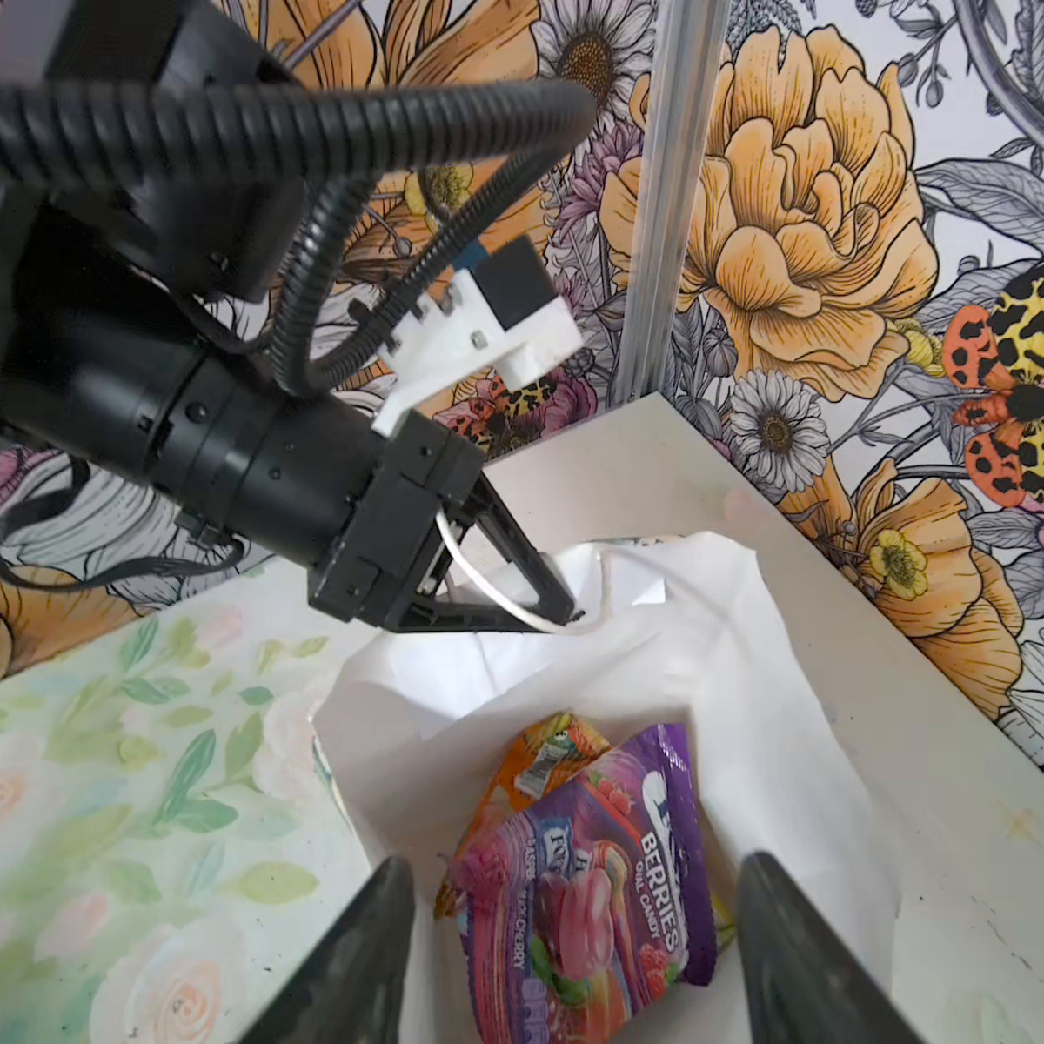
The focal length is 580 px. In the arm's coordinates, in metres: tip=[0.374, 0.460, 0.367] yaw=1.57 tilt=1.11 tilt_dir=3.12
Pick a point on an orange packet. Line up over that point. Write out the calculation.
Orange packet: pixel (561, 745)
Where the gripper would land: (547, 976)
Offset right in the picture ≈ 0.005 m
Offset up in the picture ≈ 0.097 m
Picture right, in the arm's axes = (cos(yaw), sin(yaw)) = (cos(1.57), sin(1.57)) = (0.001, 1.000)
Picture up, in the arm's axes = (-sin(yaw), cos(yaw)) = (-1.000, 0.001)
Move = offset right · picture right + offset up · picture up = 0.005 · (0.001, 1.000) + 0.097 · (-1.000, 0.001) = (-0.097, 0.005) m
Target = tip + move = (0.374, 0.460) + (-0.097, 0.005) = (0.277, 0.465) m
Distance to move = √((-0.097)² + 0.005²) = 0.097 m
Already lined up (within 0.02 m)? 0.097 ≥ 0.02, so no
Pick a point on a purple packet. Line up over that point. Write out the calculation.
Purple packet: pixel (585, 882)
Where the gripper would land: (547, 976)
Offset right in the picture ≈ 0.017 m
Offset up in the picture ≈ 0.035 m
Picture right, in the arm's axes = (cos(yaw), sin(yaw)) = (cos(1.57), sin(1.57)) = (0.001, 1.000)
Picture up, in the arm's axes = (-sin(yaw), cos(yaw)) = (-1.000, 0.001)
Move = offset right · picture right + offset up · picture up = 0.017 · (0.001, 1.000) + 0.035 · (-1.000, 0.001) = (-0.035, 0.017) m
Target = tip + move = (0.374, 0.460) + (-0.035, 0.017) = (0.339, 0.477) m
Distance to move = √((-0.035)² + 0.017²) = 0.039 m
Already lined up (within 0.02 m)? 0.039 ≥ 0.02, so no
